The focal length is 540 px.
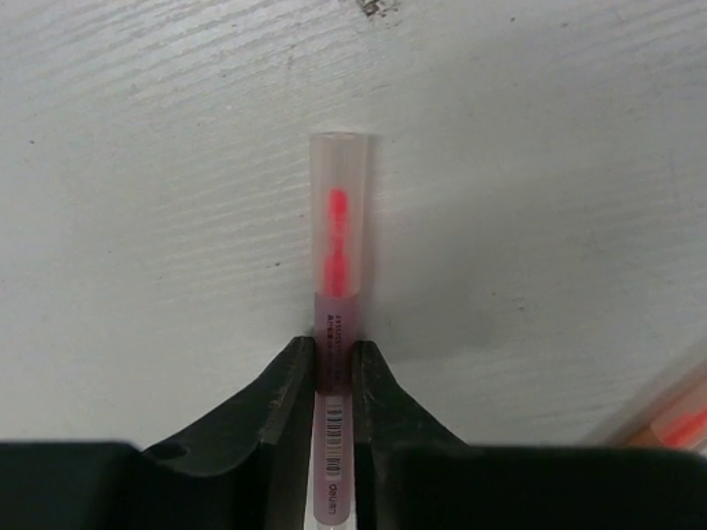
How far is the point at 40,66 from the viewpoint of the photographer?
131 millimetres

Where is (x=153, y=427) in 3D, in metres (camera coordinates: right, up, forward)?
(-0.062, -0.051, 0.165)

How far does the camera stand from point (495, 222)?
0.432ft

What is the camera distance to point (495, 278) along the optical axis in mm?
136

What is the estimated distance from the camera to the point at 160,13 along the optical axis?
0.12 meters

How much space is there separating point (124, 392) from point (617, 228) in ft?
0.47

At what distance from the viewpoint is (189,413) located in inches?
6.37

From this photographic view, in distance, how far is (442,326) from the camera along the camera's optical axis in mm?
143

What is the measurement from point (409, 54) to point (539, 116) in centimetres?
3.2

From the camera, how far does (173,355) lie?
0.15m

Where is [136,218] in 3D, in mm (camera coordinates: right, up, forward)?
(-57, 12, 142)

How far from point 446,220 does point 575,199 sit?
0.099ft

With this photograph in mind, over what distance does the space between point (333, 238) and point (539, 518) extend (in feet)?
0.35

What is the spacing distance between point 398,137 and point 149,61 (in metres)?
0.06

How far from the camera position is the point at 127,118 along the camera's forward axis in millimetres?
132

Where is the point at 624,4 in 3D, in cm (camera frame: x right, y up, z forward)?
(5.6, 5.4, 11.3)

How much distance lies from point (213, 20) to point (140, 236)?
0.06 m

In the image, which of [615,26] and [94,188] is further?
[94,188]

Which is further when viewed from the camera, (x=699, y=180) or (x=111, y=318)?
(x=111, y=318)

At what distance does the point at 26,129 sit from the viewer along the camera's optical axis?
136 mm
